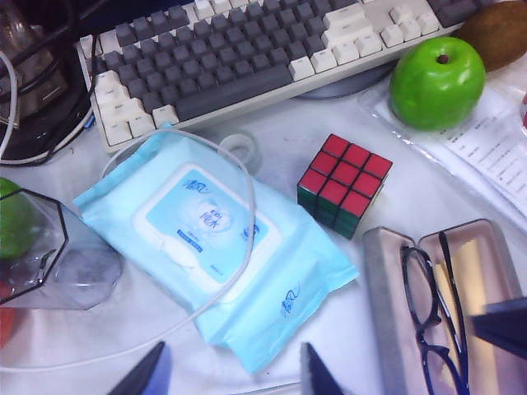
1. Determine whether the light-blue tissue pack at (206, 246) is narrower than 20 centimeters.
Yes.
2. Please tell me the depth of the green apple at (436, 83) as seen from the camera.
0.312 meters.
